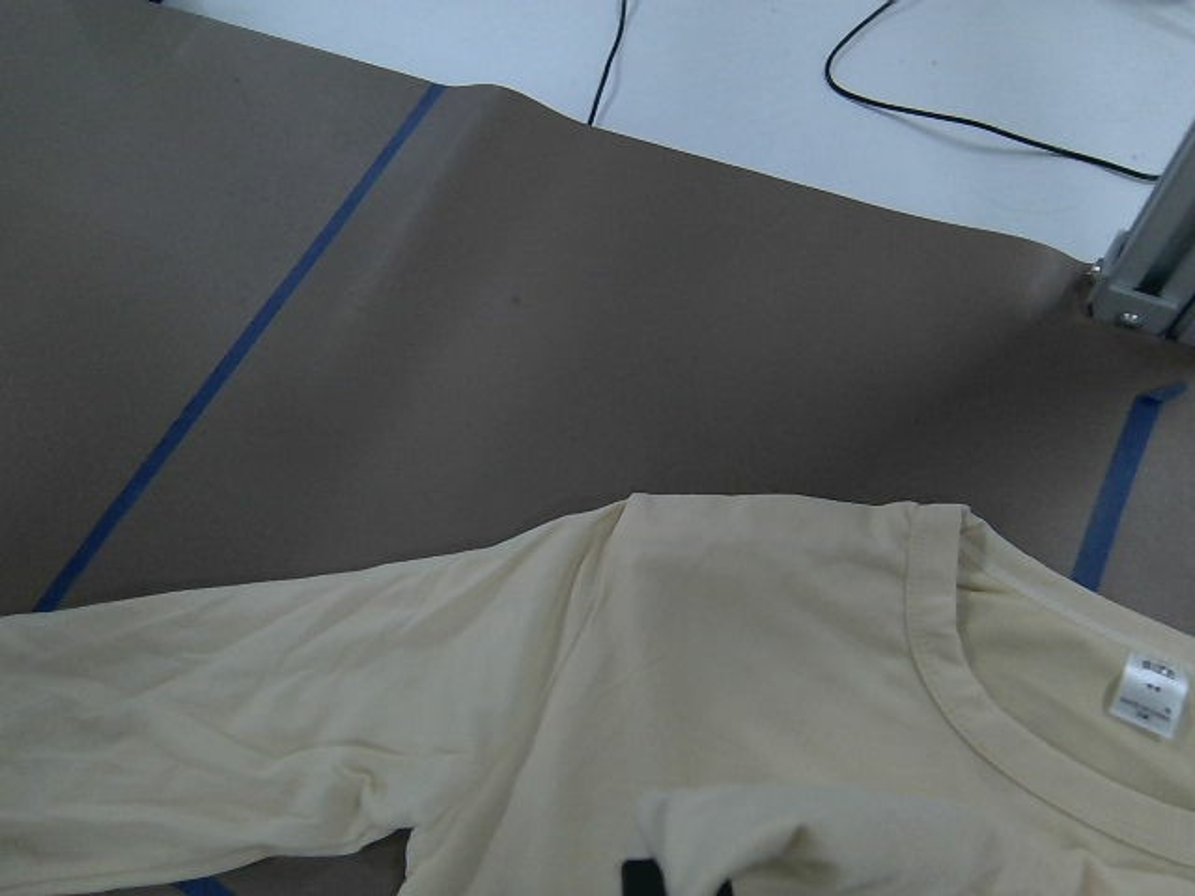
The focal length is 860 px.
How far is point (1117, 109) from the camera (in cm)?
55.6
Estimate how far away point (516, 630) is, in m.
0.356
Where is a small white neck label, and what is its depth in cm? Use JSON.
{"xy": [1151, 695], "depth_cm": 30.9}
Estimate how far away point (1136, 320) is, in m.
0.360
